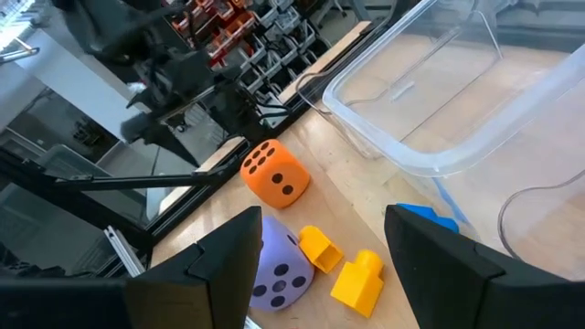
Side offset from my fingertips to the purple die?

Left 0.020 m

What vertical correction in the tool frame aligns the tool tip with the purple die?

Down 0.159 m

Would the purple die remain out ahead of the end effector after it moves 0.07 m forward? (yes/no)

Yes

